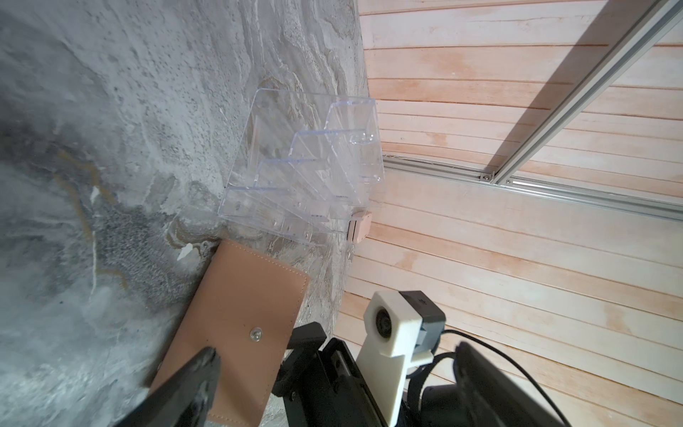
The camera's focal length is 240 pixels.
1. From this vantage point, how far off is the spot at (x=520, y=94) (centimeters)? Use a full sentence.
Looking through the camera, the spot at (x=520, y=94) is about 47.7 centimeters away.
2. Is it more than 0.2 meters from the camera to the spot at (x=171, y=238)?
No
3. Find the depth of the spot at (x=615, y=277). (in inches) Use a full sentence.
The spot at (x=615, y=277) sits 25.8 inches from the camera.
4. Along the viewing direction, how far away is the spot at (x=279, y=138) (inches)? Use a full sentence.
The spot at (x=279, y=138) has a depth from the camera of 9.4 inches.
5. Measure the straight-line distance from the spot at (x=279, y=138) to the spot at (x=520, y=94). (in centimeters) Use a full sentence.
Measured in 3D, the distance from the spot at (x=279, y=138) to the spot at (x=520, y=94) is 51.2 centimeters.
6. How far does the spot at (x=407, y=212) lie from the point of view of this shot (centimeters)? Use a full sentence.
Measured from the camera, the spot at (x=407, y=212) is 81.0 centimeters away.
